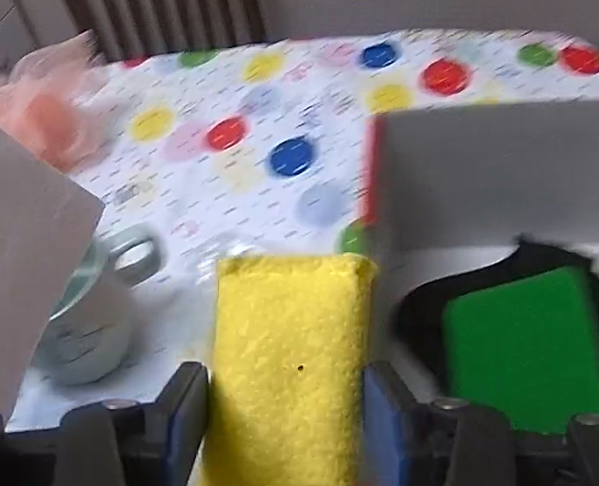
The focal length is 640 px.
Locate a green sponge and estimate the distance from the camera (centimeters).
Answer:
[527,354], 27.8 centimeters

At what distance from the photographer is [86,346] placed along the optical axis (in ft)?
1.15

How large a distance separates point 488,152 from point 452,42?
0.849 feet

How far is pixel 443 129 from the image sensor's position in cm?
33.9

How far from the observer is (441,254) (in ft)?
1.31

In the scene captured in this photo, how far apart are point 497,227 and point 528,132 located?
71 mm

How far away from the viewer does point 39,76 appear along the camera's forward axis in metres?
0.51

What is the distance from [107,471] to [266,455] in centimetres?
6.2

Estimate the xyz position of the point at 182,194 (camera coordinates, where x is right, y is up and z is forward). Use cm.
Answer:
(-9.0, 3.7, 49.4)

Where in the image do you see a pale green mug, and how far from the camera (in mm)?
[93,318], 348 mm

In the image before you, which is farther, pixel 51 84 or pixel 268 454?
pixel 51 84

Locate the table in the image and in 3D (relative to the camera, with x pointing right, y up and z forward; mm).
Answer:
(266, 145), at (-26, 77, 512)

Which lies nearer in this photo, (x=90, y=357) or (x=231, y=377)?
(x=231, y=377)

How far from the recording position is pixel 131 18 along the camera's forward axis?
4.238ft

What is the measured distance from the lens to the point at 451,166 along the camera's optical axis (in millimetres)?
355

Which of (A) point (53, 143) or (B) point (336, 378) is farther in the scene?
(A) point (53, 143)

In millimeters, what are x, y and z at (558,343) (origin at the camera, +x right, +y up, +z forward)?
(116, -46, 274)

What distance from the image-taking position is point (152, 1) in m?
1.26

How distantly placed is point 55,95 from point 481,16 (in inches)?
39.87

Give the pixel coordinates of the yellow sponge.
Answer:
(285,398)

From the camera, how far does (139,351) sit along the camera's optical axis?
395mm
